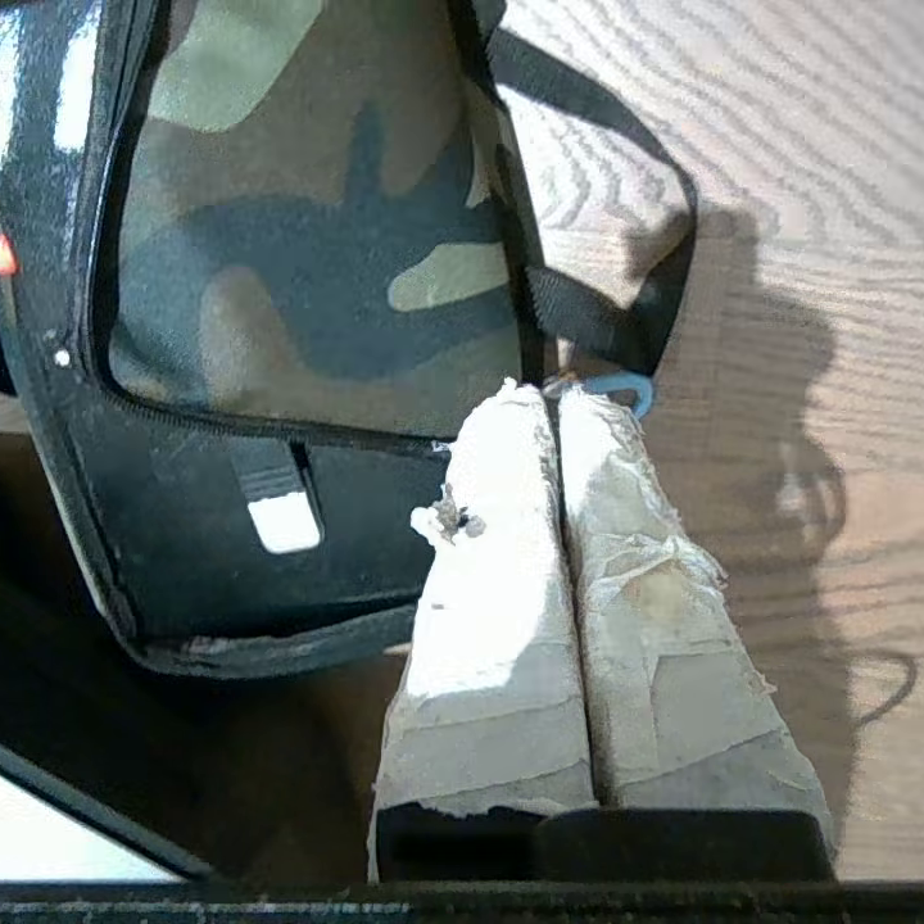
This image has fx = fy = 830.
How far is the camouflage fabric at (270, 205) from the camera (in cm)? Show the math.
True span ~ 14.1 cm
Edge pixels: (125, 194), (500, 223)
Span in the image = sqrt((500 - 125)**2 + (223 - 194)**2) = 376 px
Depth = focal length * true span / span in the image = 830 * 14.1 / 376 = 31.1 cm
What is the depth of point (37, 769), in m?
0.289
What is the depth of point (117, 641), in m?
0.370
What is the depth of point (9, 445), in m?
0.513
